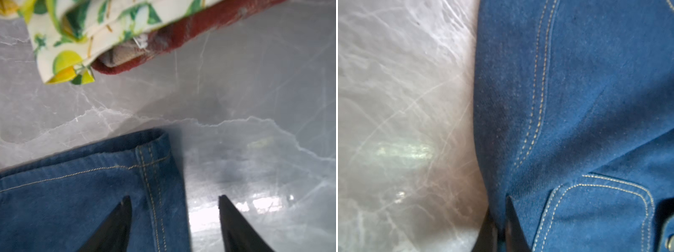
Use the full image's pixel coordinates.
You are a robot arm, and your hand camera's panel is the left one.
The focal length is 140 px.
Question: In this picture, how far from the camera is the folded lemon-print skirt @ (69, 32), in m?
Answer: 0.059 m

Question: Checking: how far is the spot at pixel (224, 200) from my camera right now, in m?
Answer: 0.085 m

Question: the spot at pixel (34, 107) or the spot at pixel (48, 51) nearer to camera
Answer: the spot at pixel (48, 51)

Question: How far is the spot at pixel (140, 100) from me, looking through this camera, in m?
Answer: 0.119 m

